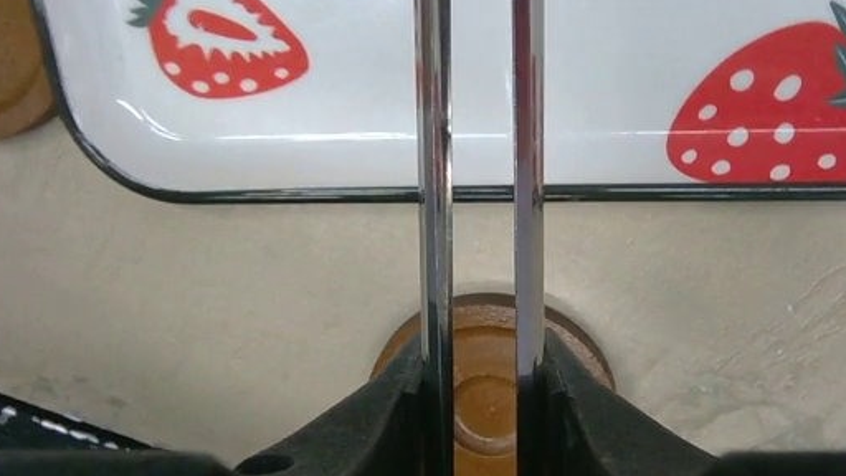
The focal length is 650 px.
Hooking the strawberry tray located at (785, 32) and towing it leftward across the picture would take it which way, away from the centre or toward the centre?

toward the centre

In an unaltered print of this photo, which half, left or right, should you tell a friend to check for the part of the strawberry tray located at (785, 32)?

right

